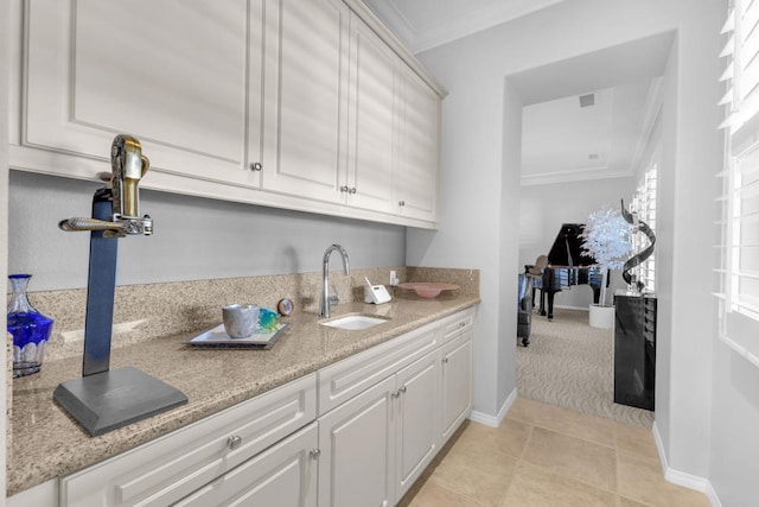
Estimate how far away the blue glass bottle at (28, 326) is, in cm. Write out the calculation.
Opposite edges: (30, 274), (30, 375)
Real span ≈ 26.1 cm
Span in the image = 375 - 274 = 101 px
Focal length ≈ 350 px
Depth = focal length × real span / span in the image = 350 × 26.1 / 101 = 90.4 cm
